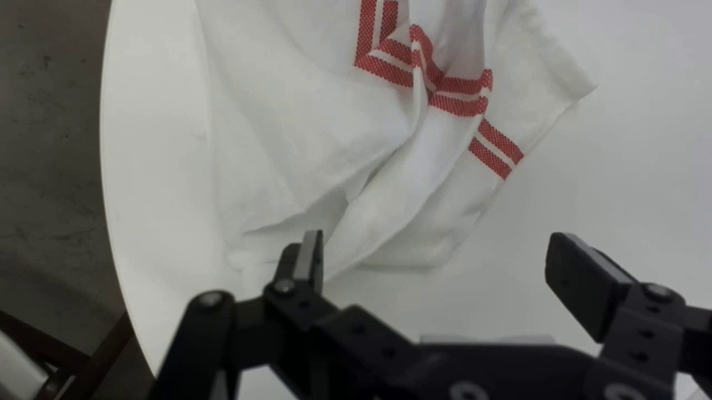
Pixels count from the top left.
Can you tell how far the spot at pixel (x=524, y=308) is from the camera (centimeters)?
Approximately 32.2 cm

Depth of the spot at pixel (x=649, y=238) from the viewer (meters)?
Approximately 0.320 m

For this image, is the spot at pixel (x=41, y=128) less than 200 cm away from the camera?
Yes

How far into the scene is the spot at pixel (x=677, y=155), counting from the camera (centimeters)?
Approximately 30.5 cm

